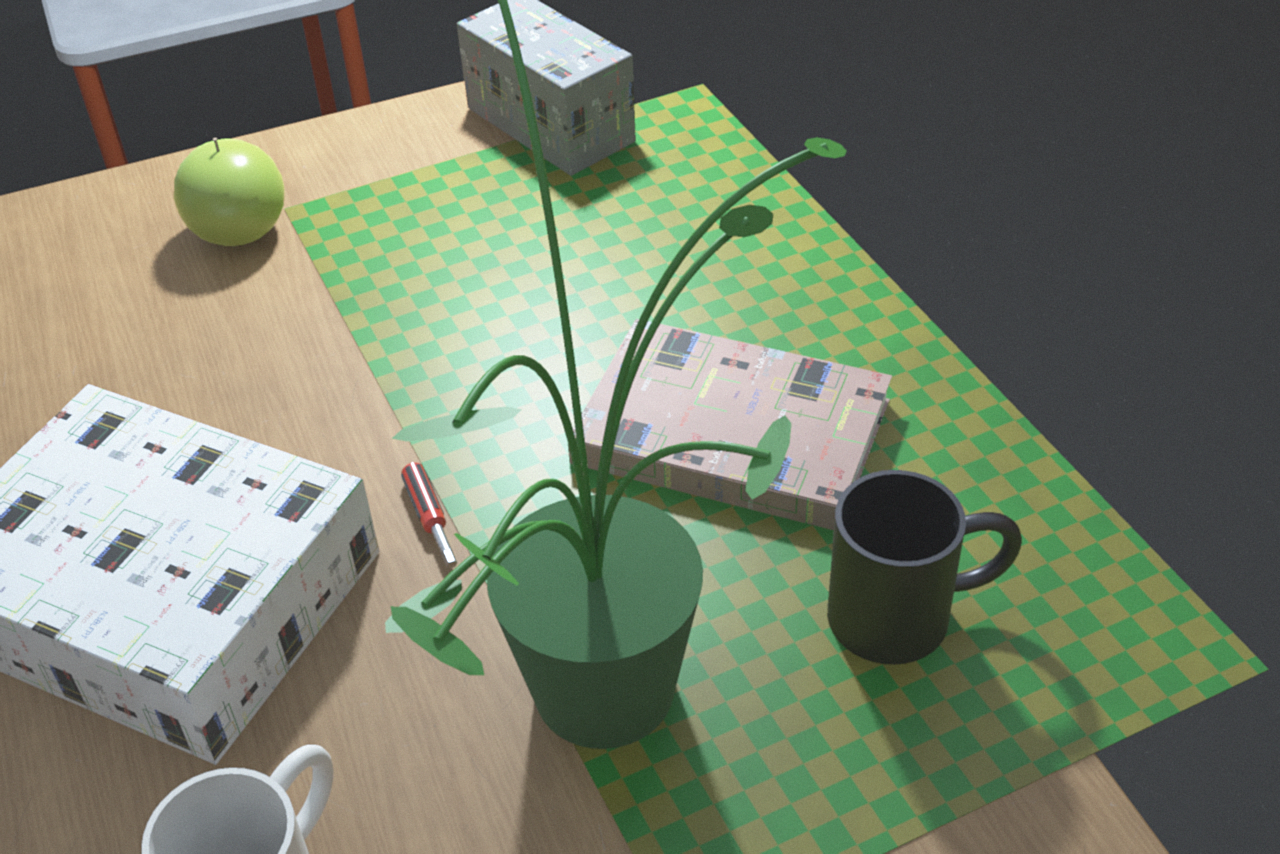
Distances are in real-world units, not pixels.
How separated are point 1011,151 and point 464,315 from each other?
186.3 centimetres

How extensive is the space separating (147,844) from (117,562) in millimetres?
186

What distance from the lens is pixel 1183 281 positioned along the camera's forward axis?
243.3 cm

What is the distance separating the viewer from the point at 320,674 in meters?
0.840

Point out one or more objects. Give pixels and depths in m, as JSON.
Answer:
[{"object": "screwdriver", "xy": [428, 508], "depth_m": 0.905}, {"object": "mug", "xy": [901, 593], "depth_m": 0.789}]

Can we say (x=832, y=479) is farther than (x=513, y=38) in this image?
Yes

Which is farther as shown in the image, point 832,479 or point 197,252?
point 197,252

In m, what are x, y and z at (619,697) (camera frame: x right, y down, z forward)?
(-0.010, 0.132, 0.754)

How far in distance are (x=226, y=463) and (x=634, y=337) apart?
313 millimetres

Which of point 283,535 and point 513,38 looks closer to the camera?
point 513,38

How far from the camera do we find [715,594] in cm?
86.9

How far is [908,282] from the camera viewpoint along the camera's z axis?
8.049ft

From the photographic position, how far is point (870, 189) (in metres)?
2.632

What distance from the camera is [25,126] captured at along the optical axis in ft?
9.365

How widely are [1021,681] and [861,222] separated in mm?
1818

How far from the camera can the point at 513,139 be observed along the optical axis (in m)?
1.197

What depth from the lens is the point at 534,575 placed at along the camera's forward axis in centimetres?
75.9

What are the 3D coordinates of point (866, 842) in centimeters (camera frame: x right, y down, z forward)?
(11.1, 20.3, 75.6)
